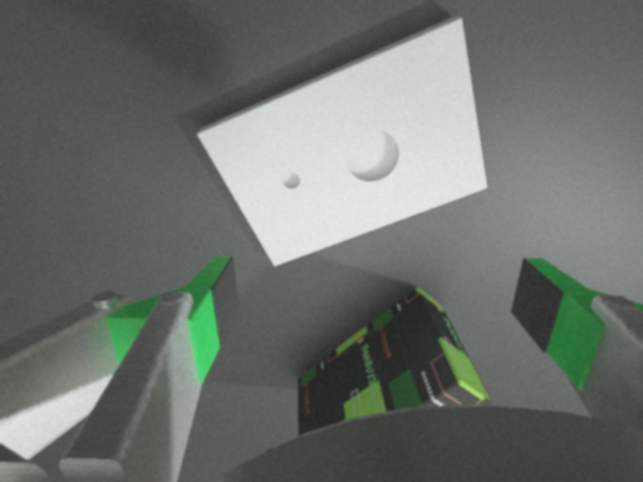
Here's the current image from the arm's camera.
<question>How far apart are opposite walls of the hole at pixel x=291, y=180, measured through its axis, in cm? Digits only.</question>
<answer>0.8</answer>
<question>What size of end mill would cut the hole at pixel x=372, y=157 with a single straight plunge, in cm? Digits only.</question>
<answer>2.3</answer>
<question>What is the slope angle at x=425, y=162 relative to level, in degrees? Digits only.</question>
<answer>0</answer>
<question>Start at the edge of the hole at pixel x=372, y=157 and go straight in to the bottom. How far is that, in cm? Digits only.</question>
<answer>0.5</answer>
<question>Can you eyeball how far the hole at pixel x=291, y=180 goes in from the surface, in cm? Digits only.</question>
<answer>0.4</answer>
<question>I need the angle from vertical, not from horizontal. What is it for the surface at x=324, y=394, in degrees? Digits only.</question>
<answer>0</answer>
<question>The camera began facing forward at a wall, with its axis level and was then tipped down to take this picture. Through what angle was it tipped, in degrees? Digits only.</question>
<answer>58</answer>
